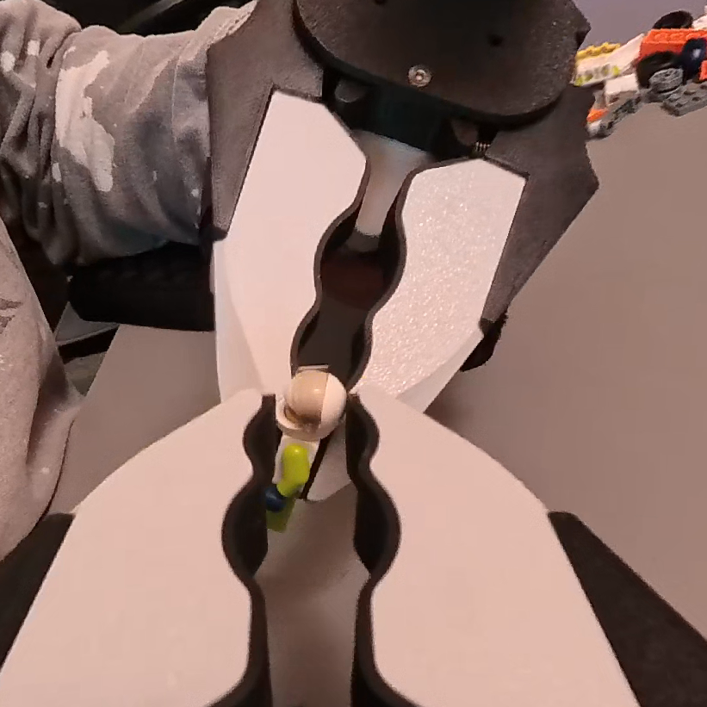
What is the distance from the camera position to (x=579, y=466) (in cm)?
22.1

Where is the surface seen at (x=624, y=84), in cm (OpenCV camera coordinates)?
(14.1, -13.6, 39.2)

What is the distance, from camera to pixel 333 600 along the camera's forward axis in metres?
0.208

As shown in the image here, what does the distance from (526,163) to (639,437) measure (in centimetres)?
9.9

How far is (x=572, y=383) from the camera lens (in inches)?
9.80

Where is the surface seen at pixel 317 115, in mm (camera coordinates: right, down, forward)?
(-9, -54, 171)

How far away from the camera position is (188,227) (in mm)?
358

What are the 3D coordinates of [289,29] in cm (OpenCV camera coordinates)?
(-1.6, -7.7, 17.9)

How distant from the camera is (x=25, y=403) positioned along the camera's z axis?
11.07 inches

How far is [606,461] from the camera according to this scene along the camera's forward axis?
0.219 metres

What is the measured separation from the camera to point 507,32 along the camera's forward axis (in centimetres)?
18.3

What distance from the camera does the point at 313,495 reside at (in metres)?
0.147

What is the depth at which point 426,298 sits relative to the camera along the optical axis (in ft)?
0.523
